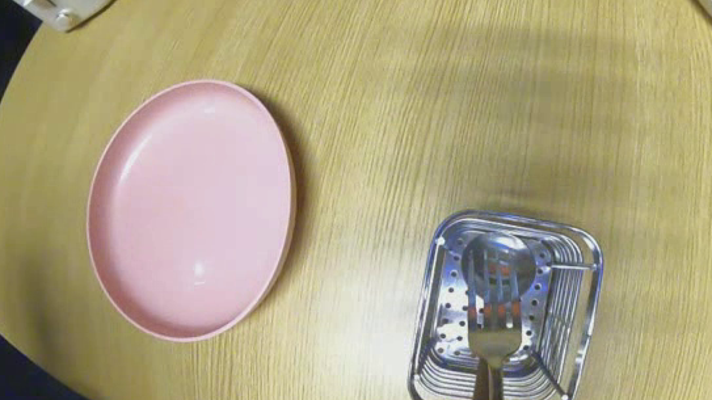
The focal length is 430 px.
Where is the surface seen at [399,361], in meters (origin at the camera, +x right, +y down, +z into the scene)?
(0.022, 0.117, 0.255)

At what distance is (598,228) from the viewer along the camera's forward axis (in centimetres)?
23.7

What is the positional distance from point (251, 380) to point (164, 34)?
0.36m

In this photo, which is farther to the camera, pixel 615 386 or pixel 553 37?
pixel 553 37

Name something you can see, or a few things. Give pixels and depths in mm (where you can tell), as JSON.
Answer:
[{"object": "pink plate", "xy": [190, 203], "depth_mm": 312}, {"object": "metal fork", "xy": [496, 340]}, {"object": "perforated metal cutlery holder", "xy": [567, 323]}, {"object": "spoon", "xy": [500, 252]}]

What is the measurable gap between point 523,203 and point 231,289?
208 mm

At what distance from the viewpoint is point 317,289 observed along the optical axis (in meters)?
0.28

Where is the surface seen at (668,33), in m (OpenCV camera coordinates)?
(0.226, -0.160, 0.246)

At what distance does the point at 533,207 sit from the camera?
0.25 metres

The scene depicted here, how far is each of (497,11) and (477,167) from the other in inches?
5.70

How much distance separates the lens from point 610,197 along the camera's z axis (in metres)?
0.24

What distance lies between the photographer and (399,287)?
10.41 inches

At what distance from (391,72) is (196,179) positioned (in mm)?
168

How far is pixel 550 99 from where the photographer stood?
0.26m

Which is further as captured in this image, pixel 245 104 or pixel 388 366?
pixel 245 104

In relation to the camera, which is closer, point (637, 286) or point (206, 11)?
point (637, 286)

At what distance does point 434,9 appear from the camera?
0.980 feet

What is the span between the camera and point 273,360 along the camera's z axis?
0.28m
